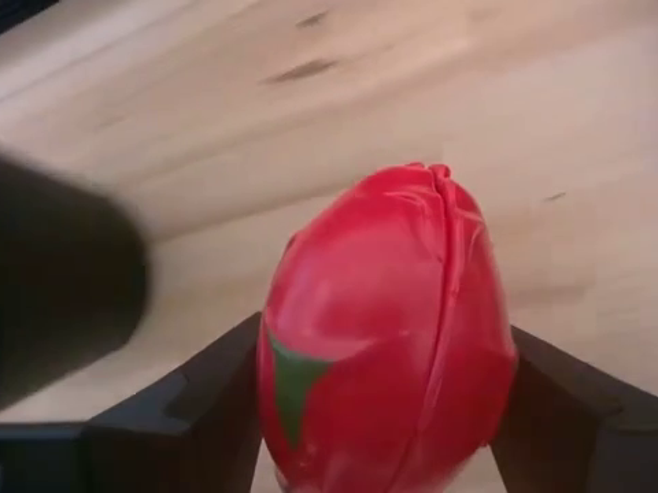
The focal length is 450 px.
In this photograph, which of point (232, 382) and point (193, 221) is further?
point (193, 221)

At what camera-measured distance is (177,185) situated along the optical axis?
199 mm

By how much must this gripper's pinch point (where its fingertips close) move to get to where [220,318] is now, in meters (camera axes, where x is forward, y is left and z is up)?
(0.081, 0.057, -0.011)

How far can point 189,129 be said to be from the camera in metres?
0.198

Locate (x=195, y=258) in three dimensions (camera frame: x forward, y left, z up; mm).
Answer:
(195, 58, -5)

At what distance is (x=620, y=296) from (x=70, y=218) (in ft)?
0.616

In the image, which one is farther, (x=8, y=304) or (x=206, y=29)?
(x=206, y=29)

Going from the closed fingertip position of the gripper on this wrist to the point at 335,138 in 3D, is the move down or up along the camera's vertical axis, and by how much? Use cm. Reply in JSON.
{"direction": "up", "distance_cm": 6.1}

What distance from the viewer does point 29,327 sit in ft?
0.443

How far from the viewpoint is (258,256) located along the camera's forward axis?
0.606 feet

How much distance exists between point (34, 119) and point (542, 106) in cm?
23.8

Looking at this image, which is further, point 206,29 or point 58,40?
point 58,40

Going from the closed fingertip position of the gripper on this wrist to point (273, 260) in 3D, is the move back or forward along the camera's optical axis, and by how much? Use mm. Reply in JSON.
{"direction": "forward", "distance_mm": 73}

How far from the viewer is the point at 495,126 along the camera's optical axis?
0.511ft

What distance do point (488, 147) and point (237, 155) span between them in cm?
10.0

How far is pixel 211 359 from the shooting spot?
77mm

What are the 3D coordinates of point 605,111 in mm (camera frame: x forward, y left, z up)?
(145, -90, 44)

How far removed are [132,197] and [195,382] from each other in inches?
6.36

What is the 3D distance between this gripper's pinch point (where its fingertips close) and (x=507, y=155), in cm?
8.5

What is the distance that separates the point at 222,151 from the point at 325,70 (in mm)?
55

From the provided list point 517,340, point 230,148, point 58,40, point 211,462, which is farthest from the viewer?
point 58,40

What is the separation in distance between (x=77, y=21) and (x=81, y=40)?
0.42 inches

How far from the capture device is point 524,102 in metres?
0.153

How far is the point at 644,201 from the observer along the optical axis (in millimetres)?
140

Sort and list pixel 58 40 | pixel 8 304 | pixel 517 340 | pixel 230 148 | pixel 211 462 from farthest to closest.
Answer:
1. pixel 58 40
2. pixel 230 148
3. pixel 8 304
4. pixel 517 340
5. pixel 211 462

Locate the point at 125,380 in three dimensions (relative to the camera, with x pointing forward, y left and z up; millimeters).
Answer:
(205, 95, -62)

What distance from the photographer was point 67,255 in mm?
150
